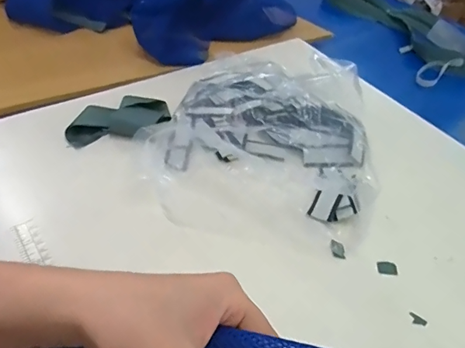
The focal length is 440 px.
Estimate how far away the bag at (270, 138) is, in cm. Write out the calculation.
Edges: (134, 137), (366, 135)
True size ≈ 27.0 cm
Size in pixels = sqrt((366 - 134)^2 + (137 - 135)^2) = 232 px
Distance from the camera = focal length * true size / size in pixels = 440 * 27.0 / 232 = 51.2 cm
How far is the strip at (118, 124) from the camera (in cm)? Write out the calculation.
Edges: (64, 133), (167, 106)
True size ≈ 12.5 cm
Size in pixels = sqrt((167 - 64)^2 + (133 - 106)^2) = 106 px
Distance from the camera = focal length * true size / size in pixels = 440 * 12.5 / 106 = 51.9 cm
